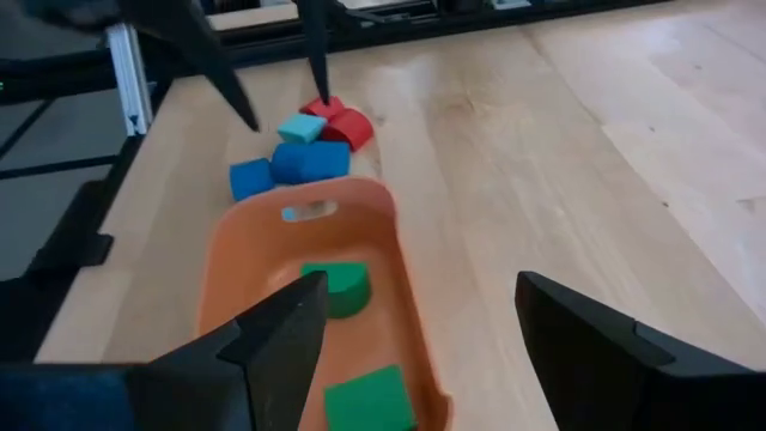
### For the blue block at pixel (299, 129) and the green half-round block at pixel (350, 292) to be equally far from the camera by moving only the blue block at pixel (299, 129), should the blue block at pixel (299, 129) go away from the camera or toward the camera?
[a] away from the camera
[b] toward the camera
[b] toward the camera

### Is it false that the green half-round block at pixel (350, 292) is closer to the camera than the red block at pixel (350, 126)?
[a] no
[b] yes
[a] no

